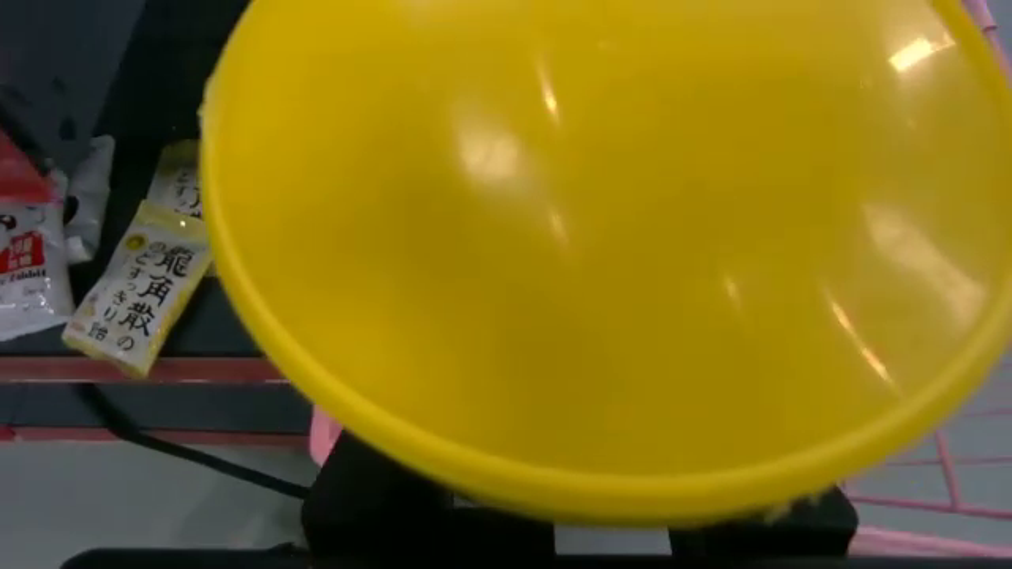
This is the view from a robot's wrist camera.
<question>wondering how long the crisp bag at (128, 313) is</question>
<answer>18.3 cm, roughly.</answer>
